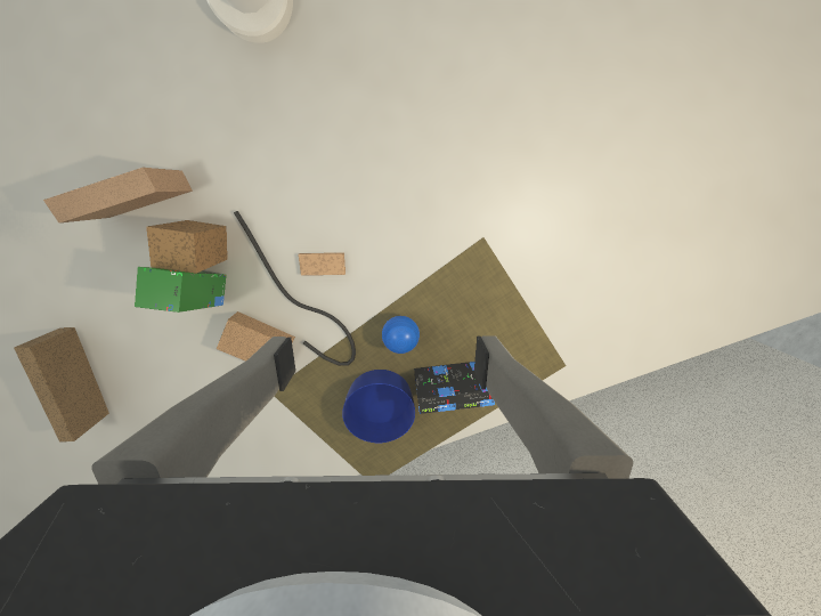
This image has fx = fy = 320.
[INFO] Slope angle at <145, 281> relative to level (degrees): 16°
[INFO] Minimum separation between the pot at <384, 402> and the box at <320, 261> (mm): 166 millimetres
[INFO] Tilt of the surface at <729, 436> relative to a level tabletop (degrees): 90°
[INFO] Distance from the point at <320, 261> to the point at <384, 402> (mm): 261 millimetres
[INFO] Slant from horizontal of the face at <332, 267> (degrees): 0°
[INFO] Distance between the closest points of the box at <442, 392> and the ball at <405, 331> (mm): 51 millimetres
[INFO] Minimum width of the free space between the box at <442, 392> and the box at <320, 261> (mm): 193 millimetres
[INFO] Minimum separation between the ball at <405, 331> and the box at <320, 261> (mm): 92 millimetres
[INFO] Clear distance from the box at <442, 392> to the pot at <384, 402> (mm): 9 millimetres
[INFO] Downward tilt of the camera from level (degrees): 69°
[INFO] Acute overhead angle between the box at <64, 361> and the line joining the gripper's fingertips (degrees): 90°
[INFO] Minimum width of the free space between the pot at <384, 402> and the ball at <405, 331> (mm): 49 millimetres
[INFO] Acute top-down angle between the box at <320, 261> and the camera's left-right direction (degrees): 0°
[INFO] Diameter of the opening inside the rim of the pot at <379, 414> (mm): 112 millimetres
